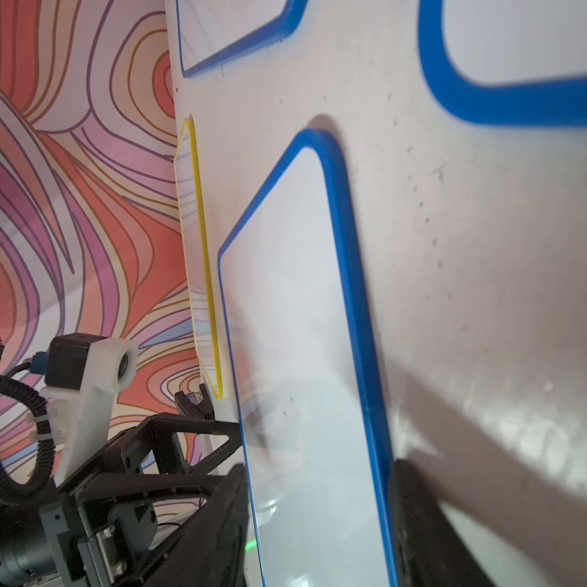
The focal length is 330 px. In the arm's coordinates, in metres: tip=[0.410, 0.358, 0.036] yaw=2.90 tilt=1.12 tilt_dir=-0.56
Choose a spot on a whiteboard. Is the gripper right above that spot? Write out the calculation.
Whiteboard: at (329, 435)
Spot straight below the gripper: (386, 458)
Offset right in the image ≈ -0.041 m
Offset up in the image ≈ -0.016 m, after correcting for the viewing angle (in raw pixels, the point is above the landing spot)
Image right, in the arm's axes = (cos(yaw), sin(yaw)) = (cos(2.90), sin(2.90)) = (-0.971, 0.239)
Image up, in the arm's axes = (-sin(yaw), cos(yaw)) = (-0.239, -0.971)
Move = offset right * image right + offset up * image up = -0.041 * (-0.971, 0.239) + (-0.016) * (-0.239, -0.971) = (0.044, 0.006) m
Target = tip + move = (0.410, 0.358) + (0.044, 0.006) = (0.454, 0.364) m
Length of the move = sqrt(0.044^2 + 0.006^2) = 0.044 m
Lined up (within 0.02 m)? 0.044 >= 0.02, so no
